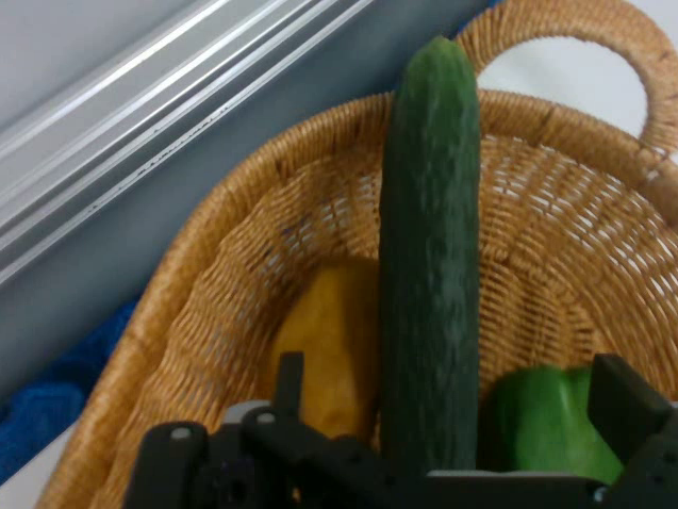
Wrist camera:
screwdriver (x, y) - Not found
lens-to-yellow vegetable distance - 26.1 centimeters
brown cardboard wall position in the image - No brown cardboard wall in view
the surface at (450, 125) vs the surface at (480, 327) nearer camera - The surface at (450, 125)
